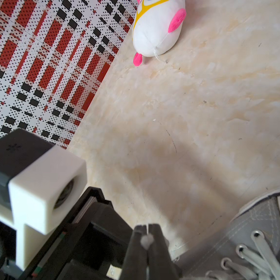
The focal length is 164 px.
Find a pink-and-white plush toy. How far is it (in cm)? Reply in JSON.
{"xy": [157, 27], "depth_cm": 29.9}
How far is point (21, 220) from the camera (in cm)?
8.3
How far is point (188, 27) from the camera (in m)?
0.333
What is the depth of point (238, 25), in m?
0.254
